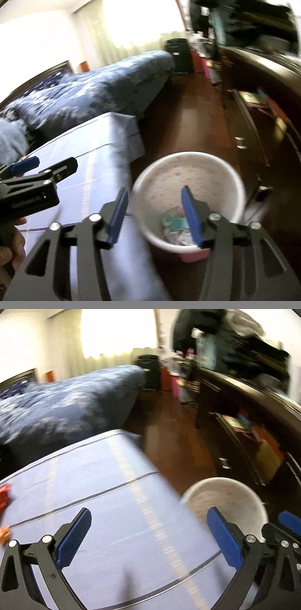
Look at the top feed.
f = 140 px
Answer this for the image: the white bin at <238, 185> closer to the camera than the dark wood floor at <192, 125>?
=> yes
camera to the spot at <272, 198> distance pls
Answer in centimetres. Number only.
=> 24.2
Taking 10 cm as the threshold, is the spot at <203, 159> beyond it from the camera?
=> yes
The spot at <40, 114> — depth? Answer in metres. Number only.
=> 0.672
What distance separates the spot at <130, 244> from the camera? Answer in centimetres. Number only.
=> 13.6
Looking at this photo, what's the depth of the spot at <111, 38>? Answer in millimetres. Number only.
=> 2391
